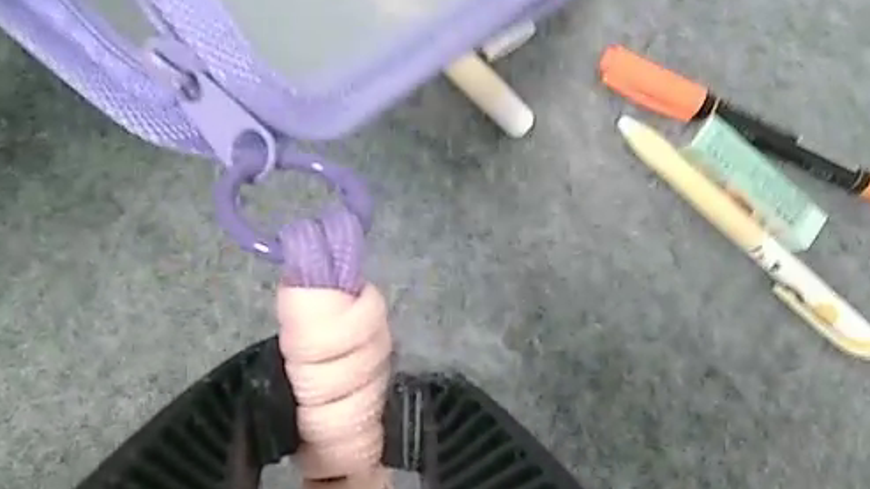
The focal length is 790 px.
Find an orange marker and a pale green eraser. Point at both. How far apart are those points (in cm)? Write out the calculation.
Orange marker: pixel (653, 87), depth ~ 29.7 cm
Pale green eraser: pixel (720, 149), depth ~ 29.3 cm
Difference in the image plane ~ 3.3 cm
Depth difference = 29.7 - 29.3 = 0.4 cm
Total distance = sqrt(difference in the image plane**2 + depth difference**2) = sqrt(3.3**2 + 0.4**2) = 3.3 cm
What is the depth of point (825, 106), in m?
0.32
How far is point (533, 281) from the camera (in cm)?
28.8
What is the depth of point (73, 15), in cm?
15.2
